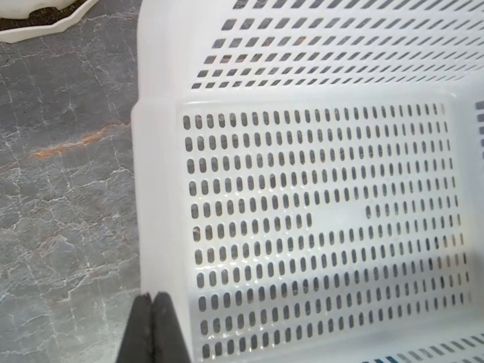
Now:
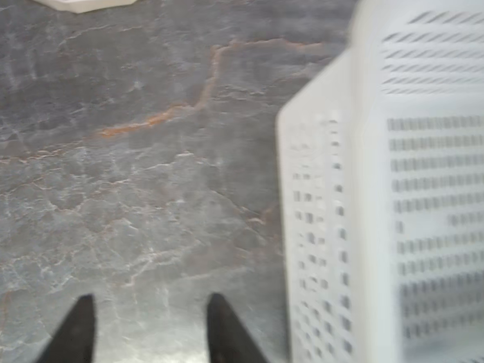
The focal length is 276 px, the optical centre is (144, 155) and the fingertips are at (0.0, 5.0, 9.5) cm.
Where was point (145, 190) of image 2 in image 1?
[80, 207]
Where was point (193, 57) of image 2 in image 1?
[126, 77]
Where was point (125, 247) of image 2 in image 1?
[61, 263]
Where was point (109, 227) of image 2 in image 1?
[45, 244]
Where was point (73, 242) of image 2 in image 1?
[9, 260]
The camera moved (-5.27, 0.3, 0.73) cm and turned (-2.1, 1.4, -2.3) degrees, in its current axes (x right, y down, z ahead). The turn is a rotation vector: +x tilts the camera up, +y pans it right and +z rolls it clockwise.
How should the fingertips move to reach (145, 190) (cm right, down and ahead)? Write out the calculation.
In image 1: (80, 207)
Lens distortion: small
Corrected for the turn = (80, 207) rotated by (2.1, -1.4, 2.3) degrees = (71, 194)
Parallax in x = 71 - 145 = -74 px
Pixels from centre = 71 - 144 = -73 px
Depth = (focal length · move right - pixels from centre · move ahead) / parallax = (276 · (-5.27) - (-73) · 0.73) / (-74) = (-1454.52 - (-53.29)) / (-74) = -1401.23 / (-74) = 18.9 cm
Right of the camera ≈ 0.0 cm
Down from the camera ≈ 2.2 cm
From the fingertips = (right, down, depth) - fingertips = (0.0, 2.2, 18.9) - (0.0, 5.0, 9.5) = (0.0, -2.8, 9.4) cm
Between the fingers? no
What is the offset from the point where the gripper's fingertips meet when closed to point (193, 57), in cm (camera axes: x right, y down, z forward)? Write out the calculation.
In image 1: (126, 77)
Lens distortion: small
Corrected for the turn = (126, 77) rotated by (2.1, -1.4, 2.3) degrees = (122, 65)
Parallax in x = 122 - 193 = -71 px
Pixels from centre = 122 - 144 = -22 px
Depth = (focal length · move right - pixels from centre · move ahead) / parallax = (276 · (-5.27) - (-22) · 0.73) / (-71) = (-1454.52 - (-16.06)) / (-71) = -1438.46 / (-71) = 20.3 cm
Right of the camera ≈ 3.5 cm
Down from the camera ≈ -6.8 cm
From the fingertips = (right, down, depth) - fingertips = (3.5, -6.8, 20.3) - (0.0, 5.0, 9.5) = (3.5, -11.8, 10.8) cm
Between the fingers? no
